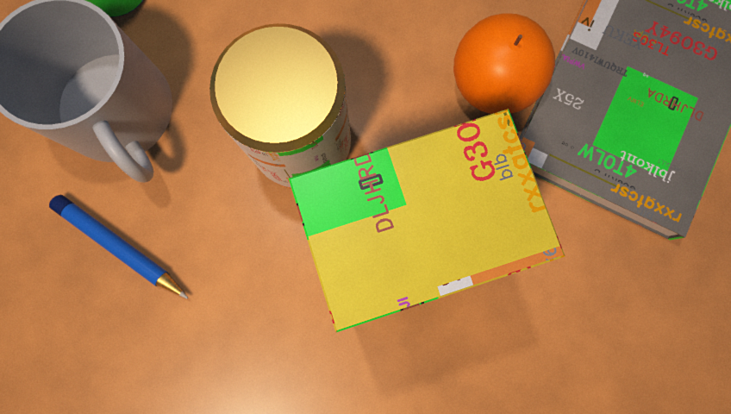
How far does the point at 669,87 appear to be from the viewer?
37.2 cm

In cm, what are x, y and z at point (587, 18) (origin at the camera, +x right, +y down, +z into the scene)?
(16.4, -13.9, 38.1)

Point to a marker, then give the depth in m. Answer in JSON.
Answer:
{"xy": [114, 244], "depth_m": 0.362}

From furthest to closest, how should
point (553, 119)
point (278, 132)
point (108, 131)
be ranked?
point (553, 119), point (108, 131), point (278, 132)

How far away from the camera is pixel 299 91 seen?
0.277 meters

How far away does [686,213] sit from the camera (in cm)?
35.7

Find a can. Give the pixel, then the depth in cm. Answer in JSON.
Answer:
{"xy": [283, 100], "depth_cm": 27.6}

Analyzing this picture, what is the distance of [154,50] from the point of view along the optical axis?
15.70 inches

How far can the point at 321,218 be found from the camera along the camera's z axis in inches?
8.52

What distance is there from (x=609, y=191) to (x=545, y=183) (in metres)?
0.043

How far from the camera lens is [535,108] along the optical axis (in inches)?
15.24

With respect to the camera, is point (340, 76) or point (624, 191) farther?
point (624, 191)

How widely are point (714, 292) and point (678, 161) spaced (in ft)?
0.319

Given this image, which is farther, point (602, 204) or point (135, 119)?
point (602, 204)

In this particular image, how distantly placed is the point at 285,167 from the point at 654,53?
0.281 meters

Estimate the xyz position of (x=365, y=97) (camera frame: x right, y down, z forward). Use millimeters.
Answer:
(0, -83, 392)

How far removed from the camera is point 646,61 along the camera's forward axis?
37.5cm

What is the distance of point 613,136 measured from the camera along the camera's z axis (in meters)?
0.366

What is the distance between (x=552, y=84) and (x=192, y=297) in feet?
0.985
